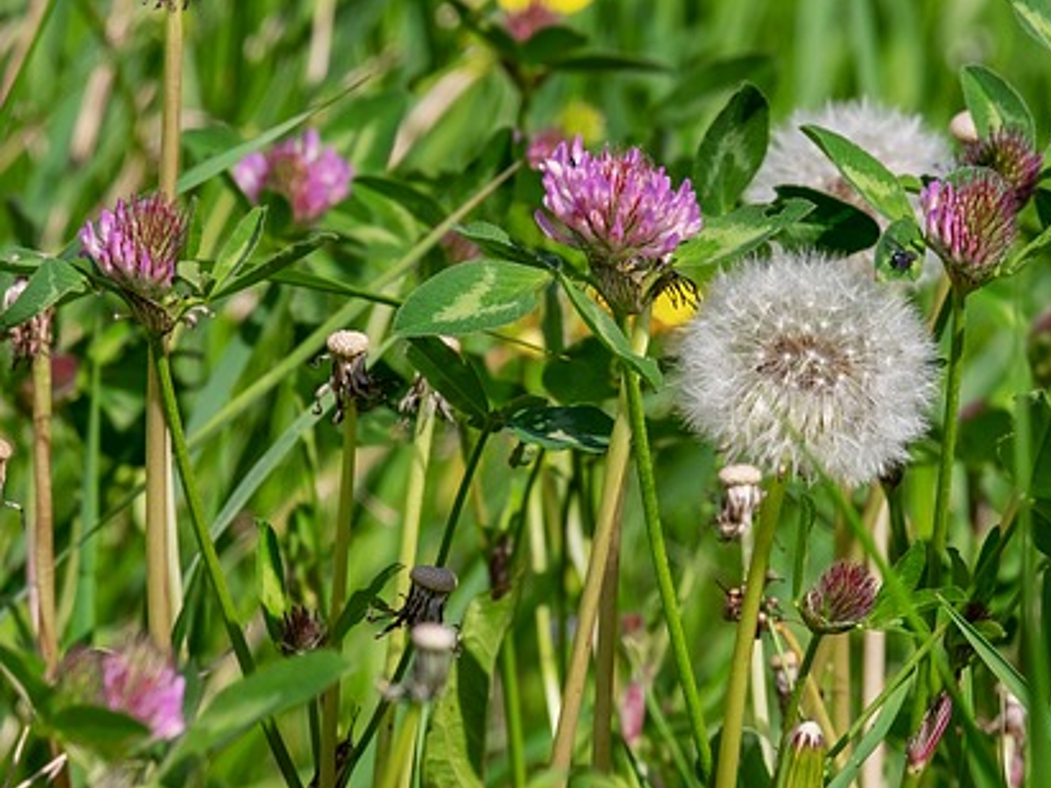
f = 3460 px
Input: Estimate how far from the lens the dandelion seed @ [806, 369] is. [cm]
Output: It's 50.9 cm away.
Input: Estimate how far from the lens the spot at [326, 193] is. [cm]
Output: It's 63.3 cm away.
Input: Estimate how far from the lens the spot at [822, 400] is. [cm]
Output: It's 50.8 cm away.
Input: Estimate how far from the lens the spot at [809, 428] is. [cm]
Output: It's 50.7 cm away.
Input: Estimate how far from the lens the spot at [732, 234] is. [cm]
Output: It's 49.9 cm away.
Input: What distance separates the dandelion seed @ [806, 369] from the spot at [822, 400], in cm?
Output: My estimate is 0.5 cm.
